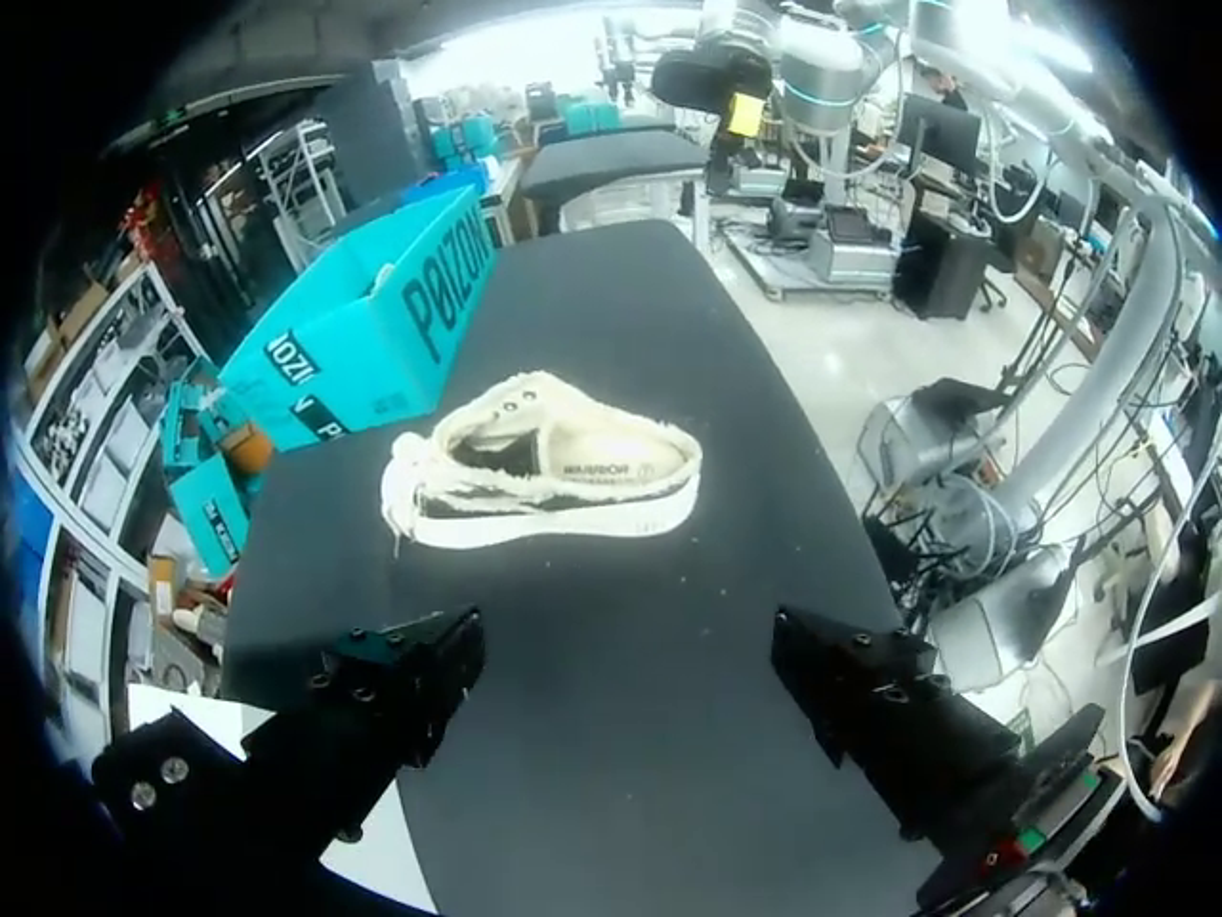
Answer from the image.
Width-wise, the shoe comes in at 117 mm.
For the shoe versus the box, the deeper object is the box.
